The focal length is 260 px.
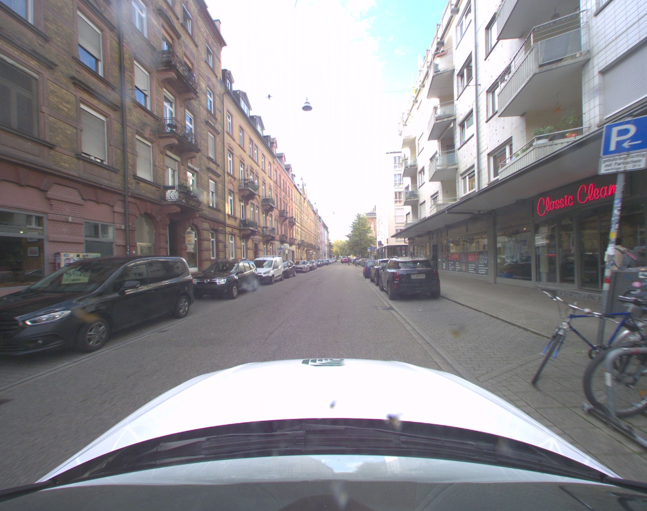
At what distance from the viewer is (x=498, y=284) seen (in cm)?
1149

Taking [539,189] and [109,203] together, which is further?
[109,203]

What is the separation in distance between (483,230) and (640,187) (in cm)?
696

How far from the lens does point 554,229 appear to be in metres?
11.7

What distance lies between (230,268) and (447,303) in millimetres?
10120

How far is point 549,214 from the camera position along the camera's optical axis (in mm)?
8697

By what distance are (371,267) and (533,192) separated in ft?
39.7

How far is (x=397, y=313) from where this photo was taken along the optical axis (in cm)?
724

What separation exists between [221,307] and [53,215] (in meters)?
6.21

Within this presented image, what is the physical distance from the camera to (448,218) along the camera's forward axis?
15.1 m

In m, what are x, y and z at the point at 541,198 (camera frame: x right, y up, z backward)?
(7.44, 1.92, -9.02)

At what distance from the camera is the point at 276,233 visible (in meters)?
35.5

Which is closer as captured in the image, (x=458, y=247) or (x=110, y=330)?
(x=110, y=330)

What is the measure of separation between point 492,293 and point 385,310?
14.9ft

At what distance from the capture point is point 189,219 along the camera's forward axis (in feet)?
49.7

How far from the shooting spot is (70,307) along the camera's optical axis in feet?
14.7

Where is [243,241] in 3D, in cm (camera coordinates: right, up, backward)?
(-783, 137, -2519)

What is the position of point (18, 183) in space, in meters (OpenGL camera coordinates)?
(-9.05, 2.09, -7.62)

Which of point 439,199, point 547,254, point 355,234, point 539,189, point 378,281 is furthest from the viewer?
point 355,234

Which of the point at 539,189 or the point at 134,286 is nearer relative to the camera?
the point at 134,286

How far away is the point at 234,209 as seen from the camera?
22.6 meters

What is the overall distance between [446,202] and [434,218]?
108 centimetres

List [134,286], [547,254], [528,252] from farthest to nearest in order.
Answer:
1. [528,252]
2. [547,254]
3. [134,286]
